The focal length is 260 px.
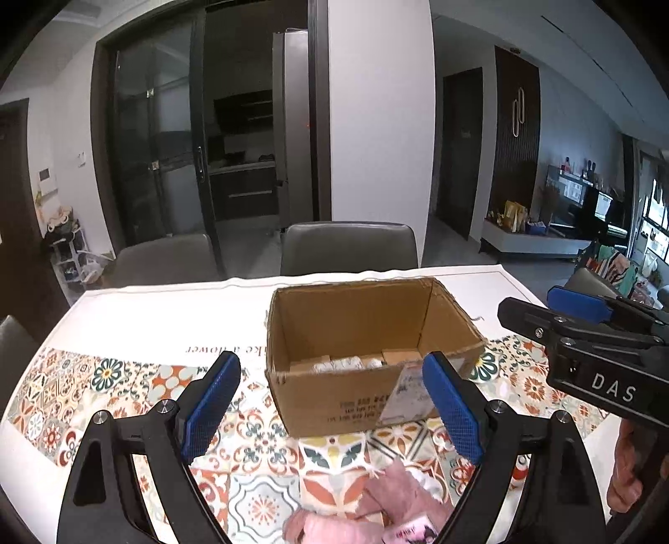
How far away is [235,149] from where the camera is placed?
2.976 m

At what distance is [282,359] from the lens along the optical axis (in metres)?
0.317

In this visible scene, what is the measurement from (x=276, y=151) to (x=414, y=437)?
1.590m

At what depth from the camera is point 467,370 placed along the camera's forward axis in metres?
0.255

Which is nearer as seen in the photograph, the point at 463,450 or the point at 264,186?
the point at 463,450

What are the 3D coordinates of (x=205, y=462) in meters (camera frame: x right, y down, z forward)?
(-0.169, 0.238, 0.255)

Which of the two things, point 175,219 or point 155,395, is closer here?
point 155,395

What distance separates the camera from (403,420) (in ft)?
0.980

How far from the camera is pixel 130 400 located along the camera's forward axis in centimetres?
31.5

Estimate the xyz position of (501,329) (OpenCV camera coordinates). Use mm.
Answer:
(366, 95, 460)

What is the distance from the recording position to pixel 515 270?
2.059 meters

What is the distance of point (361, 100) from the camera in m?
1.067

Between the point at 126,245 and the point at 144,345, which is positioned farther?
the point at 126,245

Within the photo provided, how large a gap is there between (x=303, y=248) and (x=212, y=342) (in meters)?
0.345

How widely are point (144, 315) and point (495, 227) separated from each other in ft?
8.652

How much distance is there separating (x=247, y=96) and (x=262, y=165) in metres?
1.019

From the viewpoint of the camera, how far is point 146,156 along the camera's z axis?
1.165 meters
